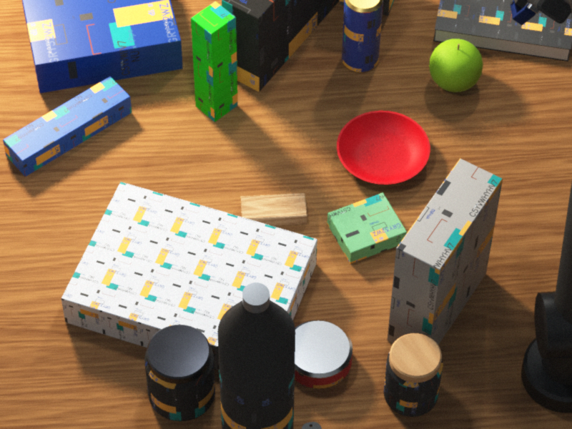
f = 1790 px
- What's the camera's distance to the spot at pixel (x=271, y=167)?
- Estimated at 8.0 ft.
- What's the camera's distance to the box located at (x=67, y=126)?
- Estimated at 8.0 ft.
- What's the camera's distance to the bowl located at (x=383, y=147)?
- Estimated at 8.1 ft.
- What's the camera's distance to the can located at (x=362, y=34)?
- Estimated at 8.1 ft.
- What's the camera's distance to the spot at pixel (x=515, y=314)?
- Estimated at 7.6 ft.
